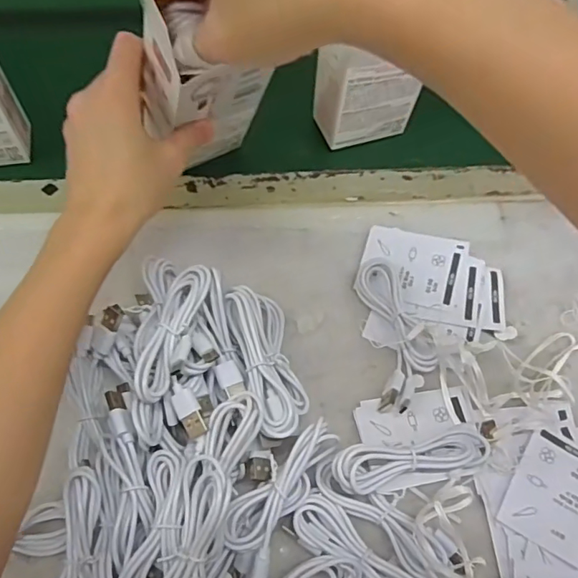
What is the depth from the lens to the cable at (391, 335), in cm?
33.4
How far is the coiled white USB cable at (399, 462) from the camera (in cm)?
29.4
